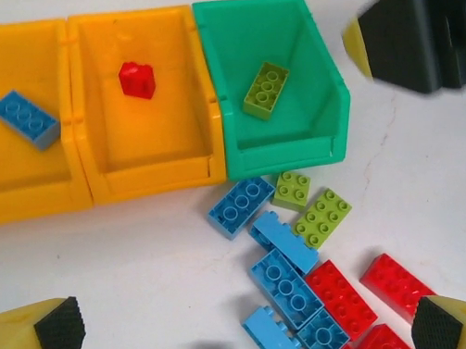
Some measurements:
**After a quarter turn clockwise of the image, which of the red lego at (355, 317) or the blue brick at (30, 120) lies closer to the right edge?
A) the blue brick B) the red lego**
A

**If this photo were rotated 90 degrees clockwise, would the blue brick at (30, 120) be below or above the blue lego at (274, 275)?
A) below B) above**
B

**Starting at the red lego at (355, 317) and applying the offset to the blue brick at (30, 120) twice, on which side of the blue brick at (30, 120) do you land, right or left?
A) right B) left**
B

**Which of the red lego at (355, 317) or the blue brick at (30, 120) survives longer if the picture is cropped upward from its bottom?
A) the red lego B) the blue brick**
B

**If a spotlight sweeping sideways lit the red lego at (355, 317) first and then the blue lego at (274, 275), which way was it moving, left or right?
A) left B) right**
A

